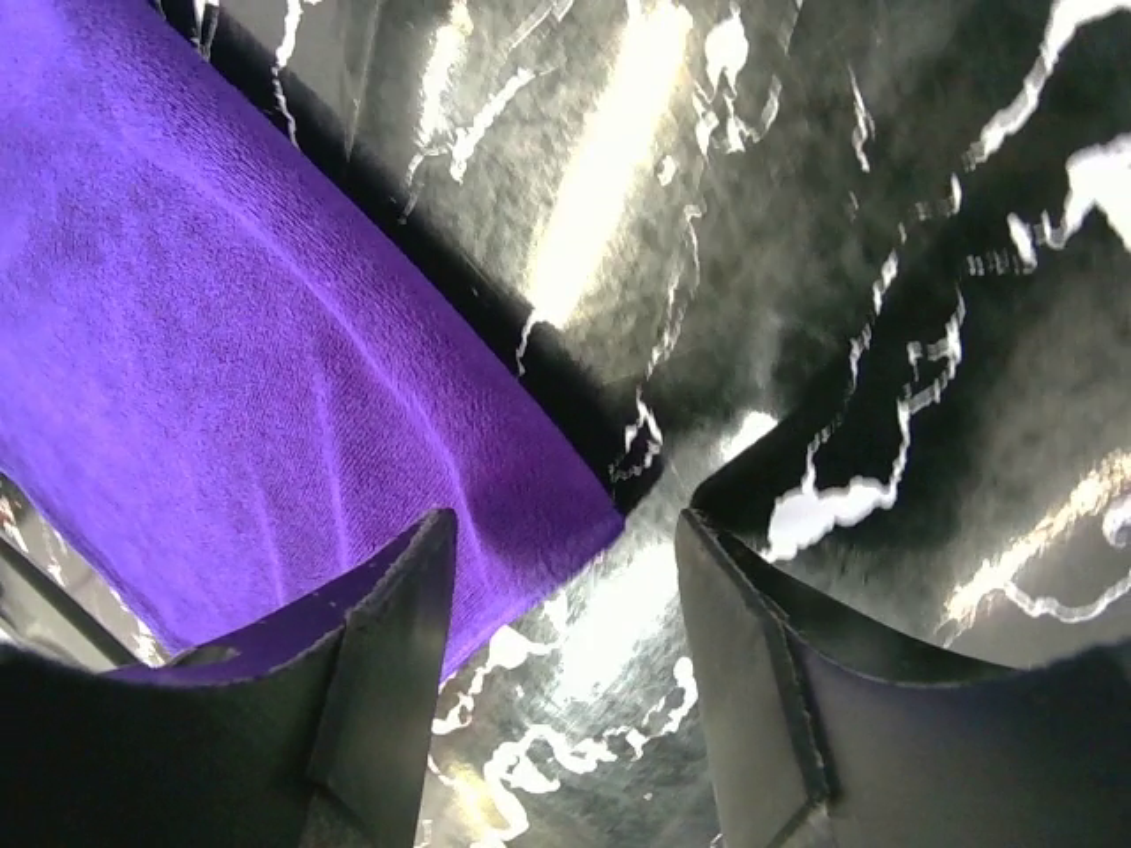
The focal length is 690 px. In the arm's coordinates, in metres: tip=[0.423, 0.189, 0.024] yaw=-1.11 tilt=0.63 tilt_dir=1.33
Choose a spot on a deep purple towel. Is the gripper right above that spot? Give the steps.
Deep purple towel: at (241, 393)
Spot straight below the gripper: (564, 521)
Gap right in the picture ≈ -0.114 m
Gap up in the picture ≈ 0.003 m
Picture right, in the arm's axes = (cos(yaw), sin(yaw)) = (cos(-1.11), sin(-1.11)) = (0.445, -0.896)
Picture up, in the arm's axes = (-sin(yaw), cos(yaw)) = (0.896, 0.445)
Move = gap right × picture right + gap up × picture up = -0.114 × (0.445, -0.896) + 0.003 × (0.896, 0.445) = (-0.048, 0.103) m
Goal = tip + move = (0.423, 0.189) + (-0.048, 0.103) = (0.375, 0.292) m
Length of the move = √((-0.048)² + 0.103²) = 0.114 m
Lined up (within 0.02 m)? 0.114 ≥ 0.02, so no
